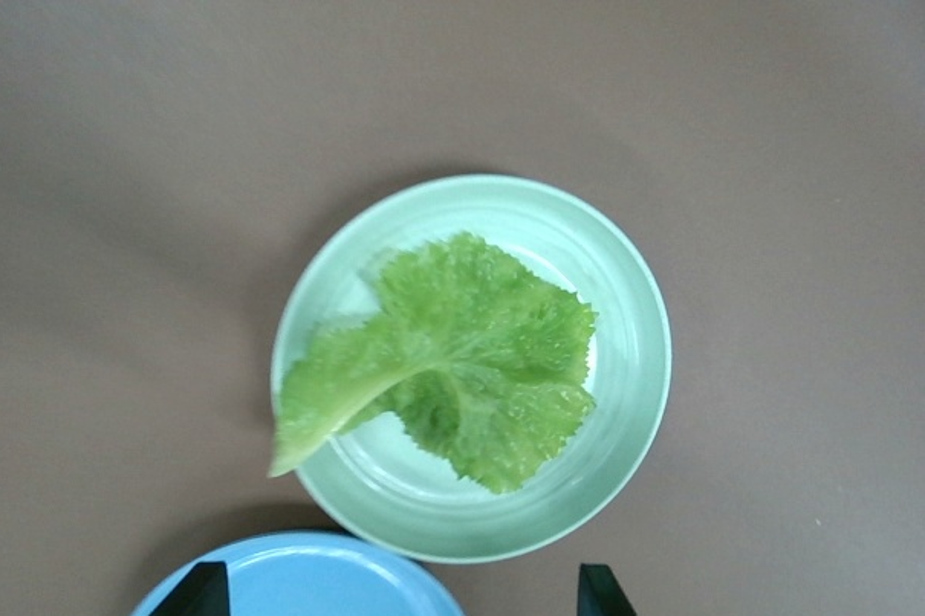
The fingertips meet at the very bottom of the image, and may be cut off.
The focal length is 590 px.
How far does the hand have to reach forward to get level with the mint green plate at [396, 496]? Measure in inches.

Approx. 6.2 inches.

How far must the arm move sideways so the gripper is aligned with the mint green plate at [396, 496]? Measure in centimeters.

1.4 centimeters to the left.

